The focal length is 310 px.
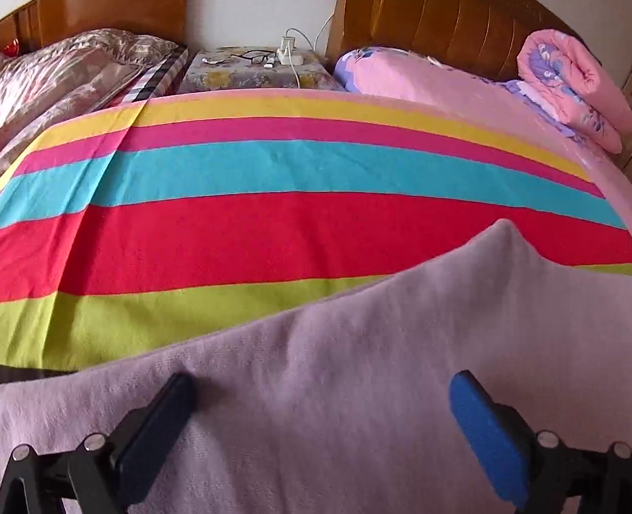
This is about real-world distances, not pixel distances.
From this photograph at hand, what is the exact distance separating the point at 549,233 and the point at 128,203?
328 mm

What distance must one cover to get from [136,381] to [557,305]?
223mm

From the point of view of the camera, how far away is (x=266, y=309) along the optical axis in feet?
0.455

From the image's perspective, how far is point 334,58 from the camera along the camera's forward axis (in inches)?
43.68

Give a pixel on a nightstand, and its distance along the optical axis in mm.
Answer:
(254, 70), 889 mm

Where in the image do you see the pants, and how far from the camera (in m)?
[375, 386], 0.108 m

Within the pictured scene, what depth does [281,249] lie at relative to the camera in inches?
6.35

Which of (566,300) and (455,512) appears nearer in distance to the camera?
(455,512)

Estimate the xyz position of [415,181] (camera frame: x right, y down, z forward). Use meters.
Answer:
(0.073, -0.057, 0.221)

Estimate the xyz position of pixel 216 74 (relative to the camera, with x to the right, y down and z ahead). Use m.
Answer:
(-0.319, -0.596, 0.851)

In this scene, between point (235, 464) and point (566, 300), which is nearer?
point (235, 464)

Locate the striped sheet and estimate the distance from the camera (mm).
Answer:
(274, 229), 169 mm

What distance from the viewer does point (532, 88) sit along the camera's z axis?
103.6 centimetres

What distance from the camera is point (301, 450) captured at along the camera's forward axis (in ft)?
0.301

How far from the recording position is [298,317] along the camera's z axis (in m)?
0.120

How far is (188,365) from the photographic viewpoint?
0.102 metres

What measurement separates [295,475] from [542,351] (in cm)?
13.7

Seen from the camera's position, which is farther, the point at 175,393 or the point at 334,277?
the point at 334,277

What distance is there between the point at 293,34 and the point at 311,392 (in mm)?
1419

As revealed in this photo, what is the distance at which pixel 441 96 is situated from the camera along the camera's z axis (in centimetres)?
72.2
